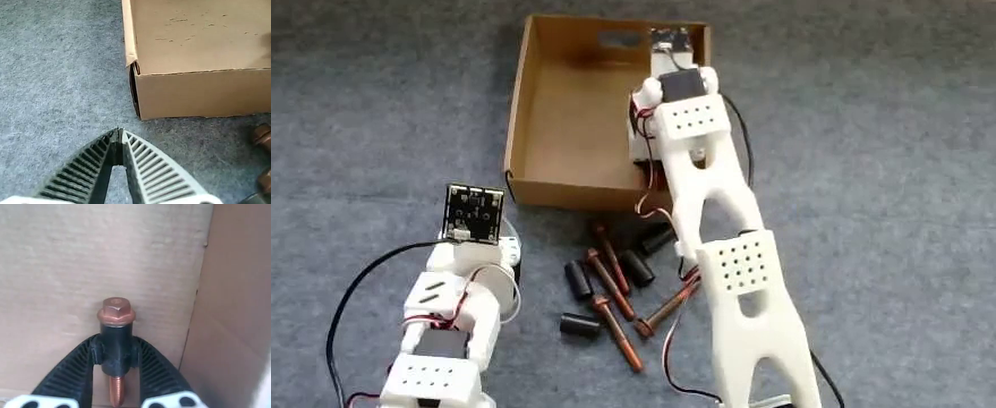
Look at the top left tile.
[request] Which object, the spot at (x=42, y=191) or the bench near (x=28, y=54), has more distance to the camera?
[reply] the bench near (x=28, y=54)
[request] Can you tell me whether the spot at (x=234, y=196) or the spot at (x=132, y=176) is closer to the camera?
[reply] the spot at (x=132, y=176)
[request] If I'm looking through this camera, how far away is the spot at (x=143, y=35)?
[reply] 21.0 centimeters
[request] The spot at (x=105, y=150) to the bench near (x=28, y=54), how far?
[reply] 14.7 centimeters
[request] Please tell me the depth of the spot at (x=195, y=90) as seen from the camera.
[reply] 13.5 centimeters
